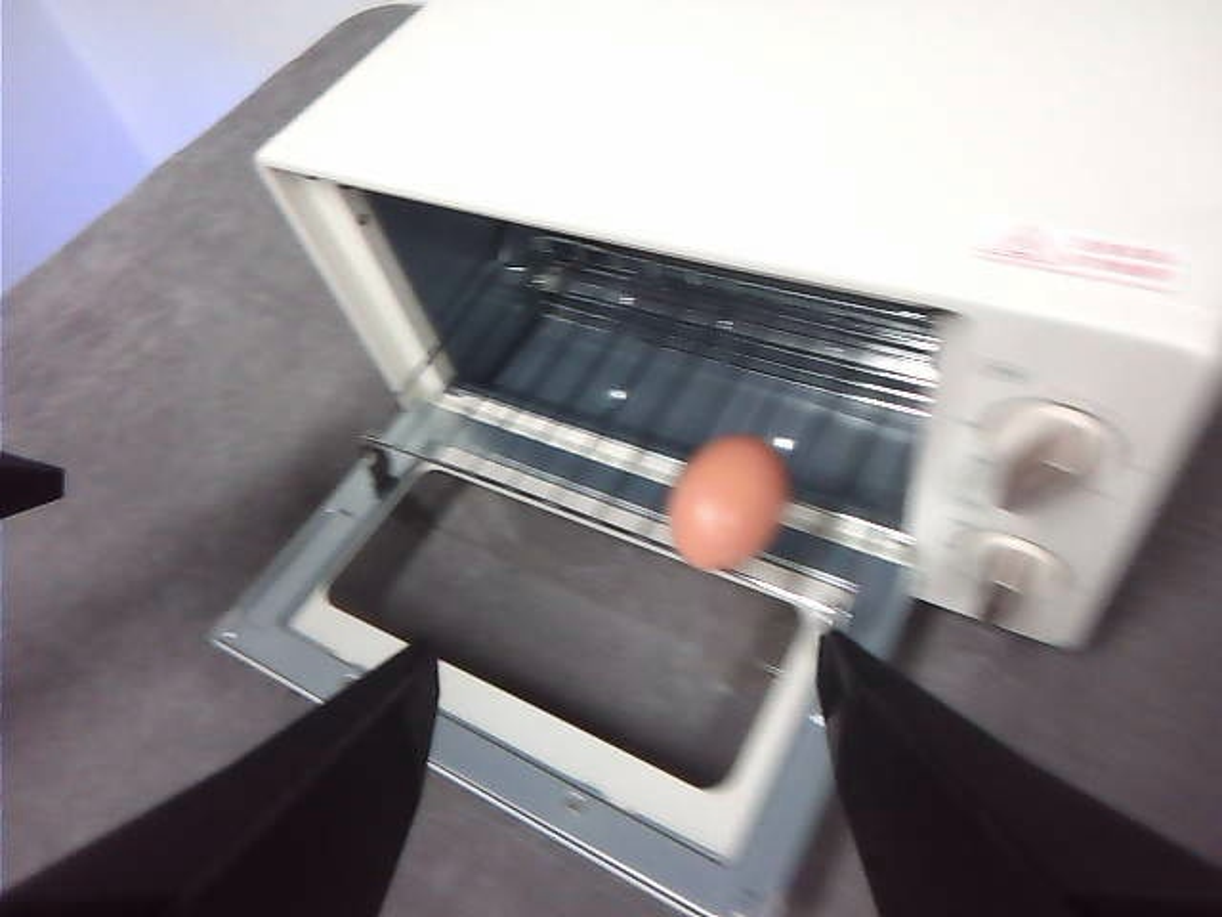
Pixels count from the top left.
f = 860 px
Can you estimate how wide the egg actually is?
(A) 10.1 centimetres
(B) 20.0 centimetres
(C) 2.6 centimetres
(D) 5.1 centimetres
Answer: (D)
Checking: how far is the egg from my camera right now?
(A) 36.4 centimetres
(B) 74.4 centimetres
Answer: (A)
